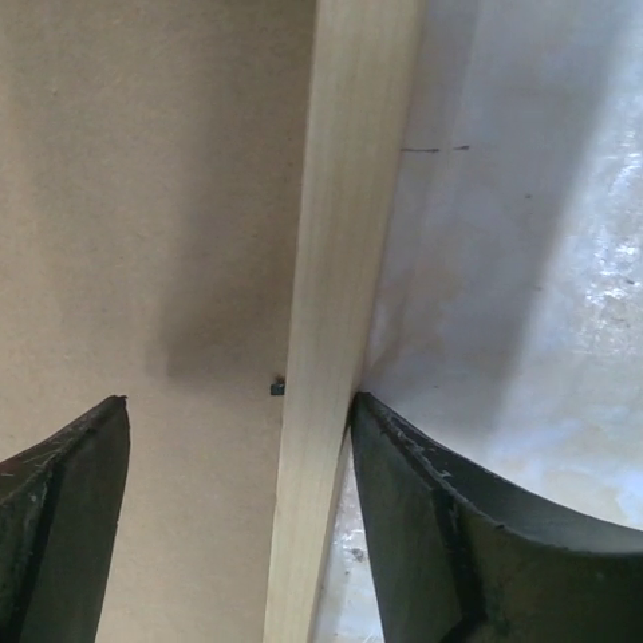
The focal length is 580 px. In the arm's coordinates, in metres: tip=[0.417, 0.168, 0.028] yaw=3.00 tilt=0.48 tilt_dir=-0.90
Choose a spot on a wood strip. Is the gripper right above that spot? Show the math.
Wood strip: pixel (366, 40)
Spot straight below the gripper: (253, 382)
Gap right in the image ~ 0.023 m
Gap up in the image ~ 0.086 m
Image right, in the arm's axes = (cos(yaw), sin(yaw)) = (cos(3.00), sin(3.00)) = (-0.990, 0.141)
Image up, in the arm's axes = (-sin(yaw), cos(yaw)) = (-0.141, -0.990)
Move = gap right * image right + gap up * image up = 0.023 * (-0.990, 0.141) + 0.086 * (-0.141, -0.990) = (-0.035, -0.082) m
New position = tip + move = (0.417, 0.168) + (-0.035, -0.082) = (0.382, 0.086) m
Distance to move = sqrt((-0.035)**2 + (-0.082)**2) = 0.089 m
Lined up (within 0.02 m)? 0.089 >= 0.02, so no
